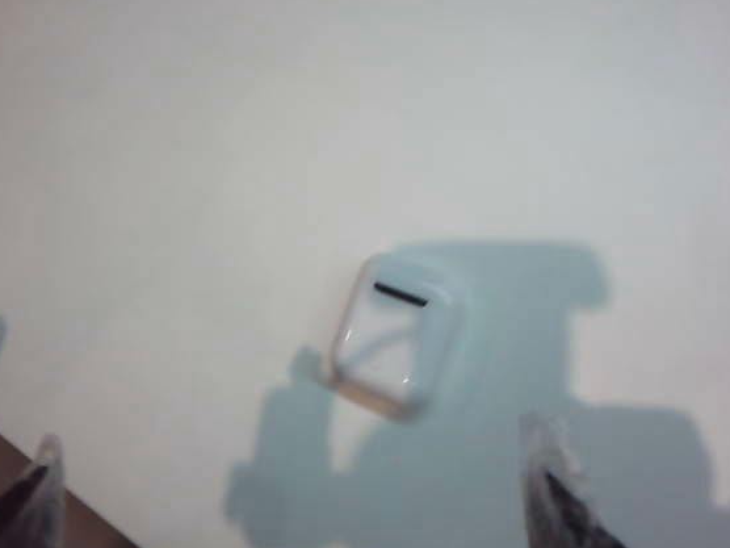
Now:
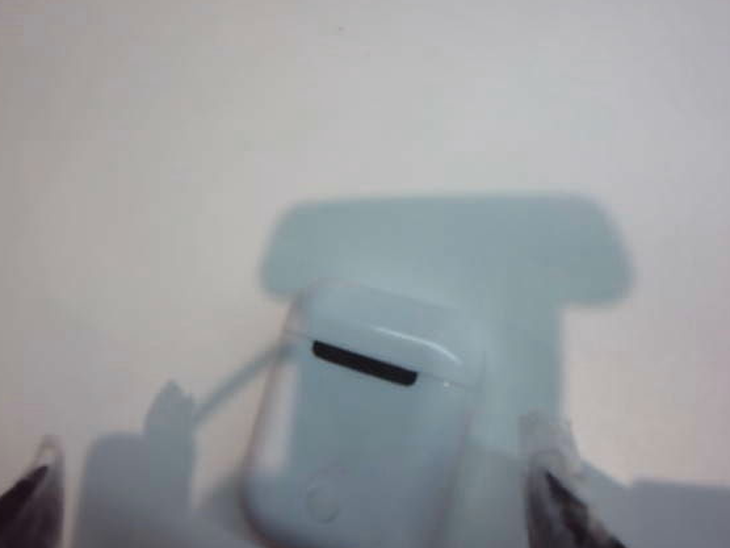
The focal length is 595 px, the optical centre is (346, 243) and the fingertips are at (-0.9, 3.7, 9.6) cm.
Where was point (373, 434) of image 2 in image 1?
[402, 329]
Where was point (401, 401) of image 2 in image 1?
[418, 313]
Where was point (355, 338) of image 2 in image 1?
[395, 281]
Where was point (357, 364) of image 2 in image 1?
[397, 294]
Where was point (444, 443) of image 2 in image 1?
[440, 336]
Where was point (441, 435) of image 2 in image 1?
[439, 332]
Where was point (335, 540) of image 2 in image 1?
[379, 378]
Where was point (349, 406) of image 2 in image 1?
[391, 315]
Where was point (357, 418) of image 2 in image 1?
[395, 321]
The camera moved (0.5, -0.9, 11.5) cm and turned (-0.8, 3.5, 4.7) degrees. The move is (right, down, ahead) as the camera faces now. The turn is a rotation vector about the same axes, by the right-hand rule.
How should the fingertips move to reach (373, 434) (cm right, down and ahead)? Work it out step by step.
Same point in image 1: (402, 329)
Lens distortion: small
With the camera's turn undone = (402, 329) rotated by (0.8, -3.5, -4.7) degrees = (372, 317)
Shift in y = 317 - 434 = -117 px
Pixels from centre = 317 - 243 = 74 px
Depth = (focal length * move down - pixels from centre * move ahead) / shift = (595 * (-0.9) - 74 * 11.5) / (-117) = (-535.5 - 851) / (-117) = -1386.5 / (-117) = 11.9 cm
Right of the camera = (x - centre x) * depth / focal length = (373 - 346) * 11.9 / 595 = 0.5 cm
Down from the camera = (y - centre y) * depth / focal length = (434 - 243) * 11.9 / 595 = 3.8 cm
Offset = (right, down, depth) - fingertips = (0.5, 3.8, 11.9) - (-0.9, 3.7, 9.6) = (1.4, 0.1, 2.3) cm
Would closing now pinch that exact spot? no
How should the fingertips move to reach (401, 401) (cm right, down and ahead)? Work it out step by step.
Same point in image 1: (418, 313)
Lens distortion: small
With the camera's turn undone = (418, 313) rotated by (0.8, -3.5, -4.7) degrees = (386, 300)
Shift in y = 300 - 401 = -101 px
Pixels from centre = 300 - 243 = 57 px
Depth = (focal length * move down - pixels from centre * move ahead) / shift = (595 * (-0.9) - 57 * 11.5) / (-101) = (-535.5 - 655.5) / (-101) = -1191 / (-101) = 11.8 cm
Right of the camera = (x - centre x) * depth / focal length = (401 - 346) * 11.8 / 595 = 1.1 cm
Down from the camera = (y - centre y) * depth / focal length = (401 - 243) * 11.8 / 595 = 3.1 cm
Offset = (right, down, depth) - fingertips = (1.1, 3.1, 11.8) - (-0.9, 3.7, 9.6) = (2.0, -0.6, 2.2) cm
Would closing now pinch that exact spot? no
